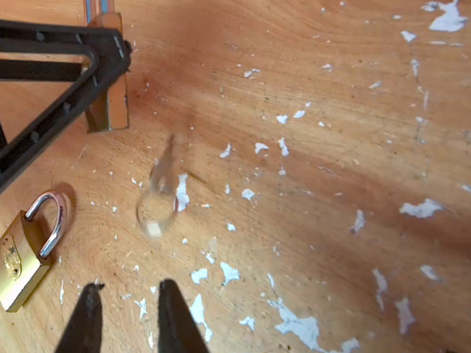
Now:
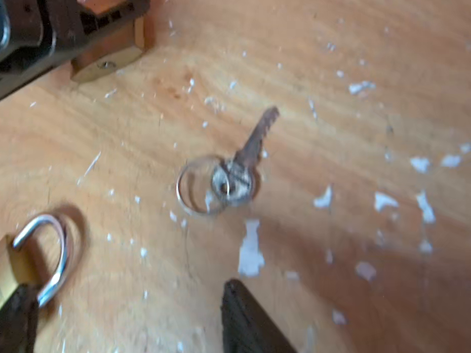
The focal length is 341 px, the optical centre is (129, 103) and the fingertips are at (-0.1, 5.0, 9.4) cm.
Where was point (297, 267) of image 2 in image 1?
[208, 199]
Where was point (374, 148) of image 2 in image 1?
[256, 113]
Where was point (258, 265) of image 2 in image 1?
[185, 203]
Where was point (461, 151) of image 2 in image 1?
[305, 106]
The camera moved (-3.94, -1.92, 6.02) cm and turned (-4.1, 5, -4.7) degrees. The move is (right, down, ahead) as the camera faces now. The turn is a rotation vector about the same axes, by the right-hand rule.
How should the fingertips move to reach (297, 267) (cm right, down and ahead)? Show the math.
Match in image 1: (208, 199)
Lens distortion: small
Corrected for the turn = (208, 199) rotated by (4.1, -5, 4.7) degrees = (169, 177)
Shift in x = 169 - 297 = -128 px
Pixels from centre = 169 - 129 = 40 px
Depth = (focal length * move right - pixels from centre * move ahead) / shift = (341 * (-3.94) - 40 * 6.02) / (-128) = (-1343.54 - 240.8) / (-128) = -1584.34 / (-128) = 12.4 cm
Right of the camera: about 6.1 cm
Down from the camera: about 5.6 cm
Offset = (right, down, depth) - fingertips = (6.1, 5.6, 12.4) - (-0.1, 5.0, 9.4) = (6.2, 0.6, 3.0) cm
Between the fingers? no
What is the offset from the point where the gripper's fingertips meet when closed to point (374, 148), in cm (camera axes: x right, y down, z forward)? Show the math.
Match in image 1: (256, 113)
Lens distortion: small
Corrected for the turn = (256, 113) rotated by (4.1, -5, 4.7) degrees = (223, 98)
Shift in x = 223 - 374 = -151 px
Pixels from centre = 223 - 129 = 94 px
Depth = (focal length * move right - pixels from centre * move ahead) / shift = (341 * (-3.94) - 94 * 6.02) / (-151) = (-1343.54 - 565.88) / (-151) = -1909.42 / (-151) = 12.6 cm
Right of the camera = (x - centre x) * depth / focal length = (374 - 129) * 12.6 / 341 = 9.1 cm
Down from the camera = (y - centre y) * depth / focal length = (148 - 103) * 12.6 / 341 = 1.7 cm
Offset = (right, down, depth) - fingertips = (9.1, 1.7, 12.6) - (-0.1, 5.0, 9.4) = (9.2, -3.3, 3.2) cm
Between the fingers? no
